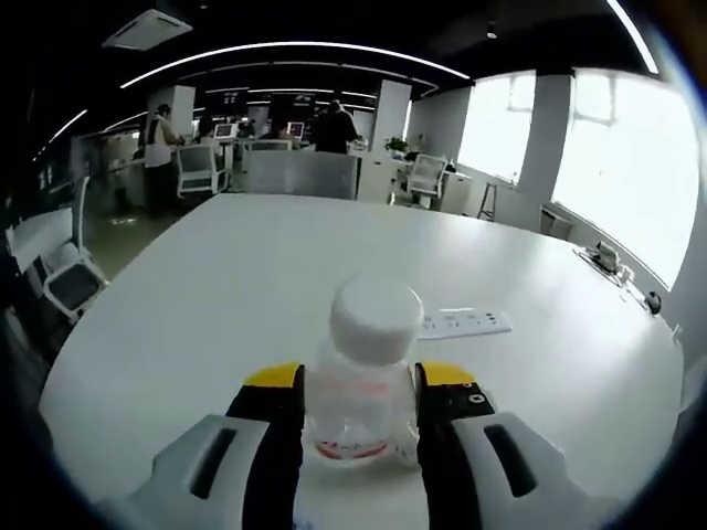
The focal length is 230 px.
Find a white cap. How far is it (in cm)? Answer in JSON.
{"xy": [377, 314], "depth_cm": 7.2}
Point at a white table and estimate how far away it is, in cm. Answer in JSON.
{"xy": [265, 276], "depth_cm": 36.3}
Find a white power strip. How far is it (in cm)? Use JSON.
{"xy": [465, 322], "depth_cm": 33.1}
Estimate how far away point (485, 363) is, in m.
0.262
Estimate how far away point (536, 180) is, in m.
2.072
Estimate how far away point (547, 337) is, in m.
0.310
